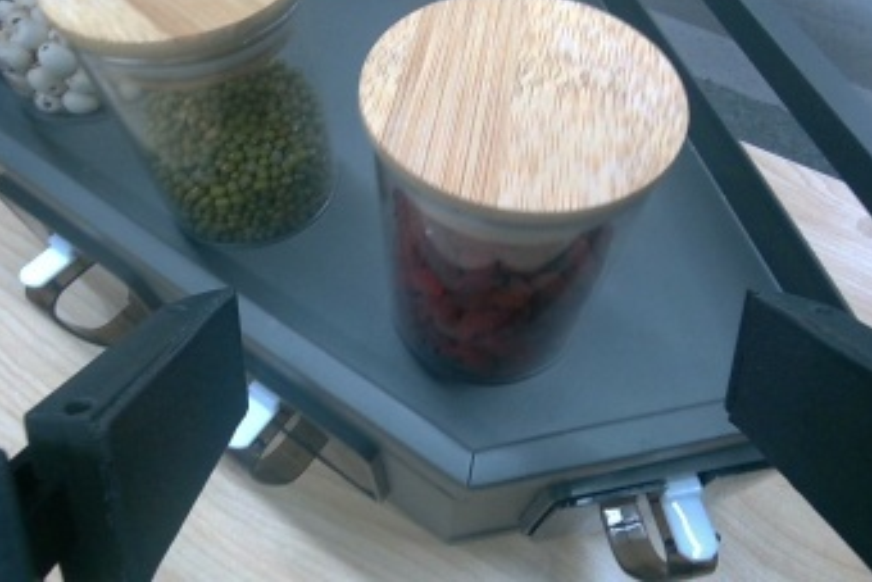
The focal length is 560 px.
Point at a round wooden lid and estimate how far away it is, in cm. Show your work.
Location: (524, 101)
Opposite edges: (362, 105), (686, 105)
Size in pixels = 686 - 362 = 324 px
Actual size ~ 6.6 cm
Depth = focal length * actual size / size in pixels = 560 * 6.6 / 324 = 11.4 cm
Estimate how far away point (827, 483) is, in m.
0.076
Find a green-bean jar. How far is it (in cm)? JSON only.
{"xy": [175, 32], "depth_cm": 12.9}
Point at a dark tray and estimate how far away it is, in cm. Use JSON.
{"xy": [575, 406], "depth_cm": 15.9}
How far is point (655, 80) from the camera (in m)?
0.118
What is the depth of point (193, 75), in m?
0.138
